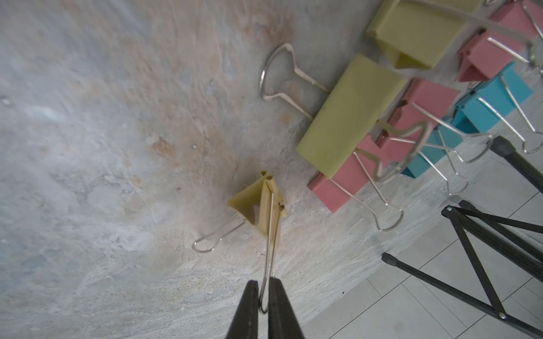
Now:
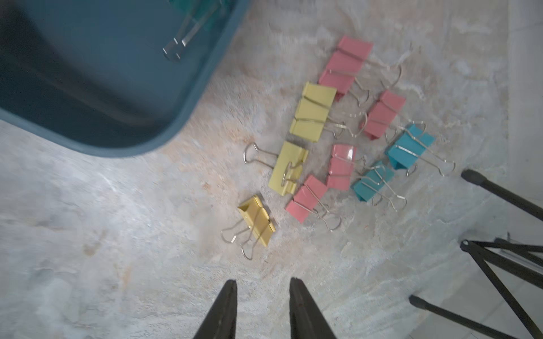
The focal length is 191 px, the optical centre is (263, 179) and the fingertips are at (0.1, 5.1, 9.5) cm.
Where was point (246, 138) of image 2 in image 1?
[274, 24]
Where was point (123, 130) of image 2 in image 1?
out of view
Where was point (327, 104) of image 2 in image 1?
out of view
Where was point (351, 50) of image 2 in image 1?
out of view
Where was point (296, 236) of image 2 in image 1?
[309, 220]
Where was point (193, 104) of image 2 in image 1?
out of view
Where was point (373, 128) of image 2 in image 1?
[486, 60]
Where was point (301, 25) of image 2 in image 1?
out of view
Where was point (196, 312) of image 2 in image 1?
[156, 326]
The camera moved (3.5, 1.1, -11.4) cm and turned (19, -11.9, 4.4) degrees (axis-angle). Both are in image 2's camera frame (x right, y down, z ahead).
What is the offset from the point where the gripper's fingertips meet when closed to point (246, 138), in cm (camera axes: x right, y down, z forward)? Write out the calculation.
Match in image 1: (274, 24)
Lens distortion: small
Corrected for the turn = (274, 24) rotated by (-19, 11.9, -4.4) degrees = (301, 105)
Parallax in x = 301 − 246 = 55 px
Pixels from centre = 301 − 263 = 38 px
Depth = (focal length × move right − pixels from centre × move ahead) / parallax = (191 × 3.5 − 38 × (-11.4)) / 55 = (668.5 − (-433.2)) / 55 = 1101.7 / 55 = 20.0 cm
Right of the camera ≈ -1.8 cm
Down from the camera ≈ -4.0 cm
Offset = (right, down, depth) − fingertips = (-1.8, -4.0, 20.0) − (0.1, 5.1, 9.5) = (-1.9, -9.1, 10.5) cm
If I closed now, would that point be between the fingertips? no
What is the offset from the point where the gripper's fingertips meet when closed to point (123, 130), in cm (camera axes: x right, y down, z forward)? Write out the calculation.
Match in image 1: out of view, so can't triangulate
Depth by eye ≈ 15.4 cm
Right of the camera ≈ -11.3 cm
Down from the camera ≈ -3.7 cm
Offset = (right, down, depth) − fingertips = (-11.3, -3.7, 15.4) − (0.1, 5.1, 9.5) = (-11.4, -8.8, 5.9) cm
If I closed now, would that point be between the fingertips? no
